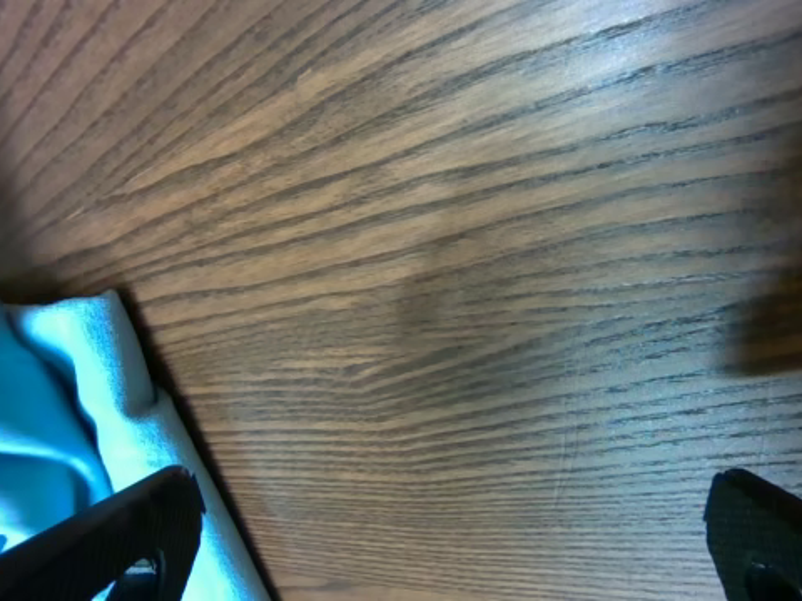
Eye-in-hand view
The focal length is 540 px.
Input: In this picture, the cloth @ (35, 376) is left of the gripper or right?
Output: Left.
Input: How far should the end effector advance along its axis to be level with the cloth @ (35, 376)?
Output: 3.7 inches.
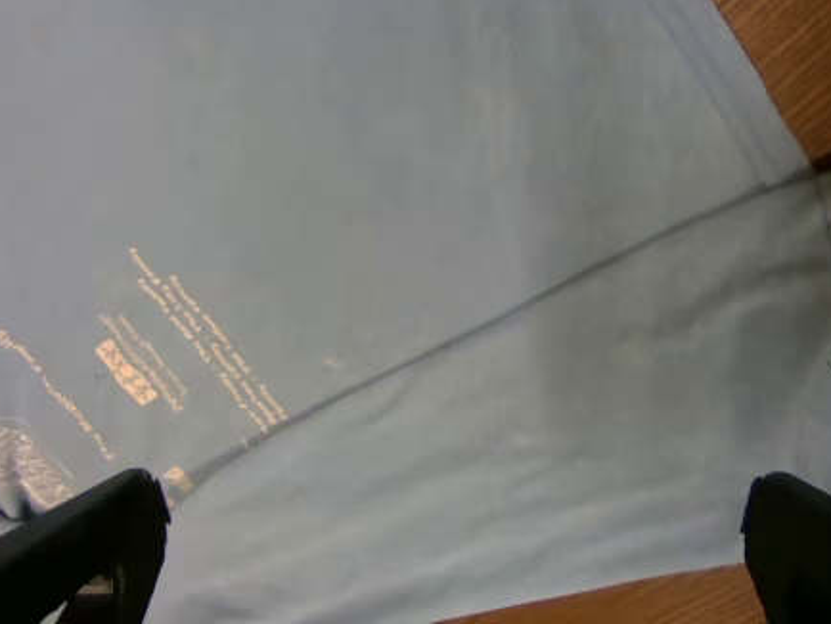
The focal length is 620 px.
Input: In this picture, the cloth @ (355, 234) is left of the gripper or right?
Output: Left.
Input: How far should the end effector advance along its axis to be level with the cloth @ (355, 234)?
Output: 6.6 inches.
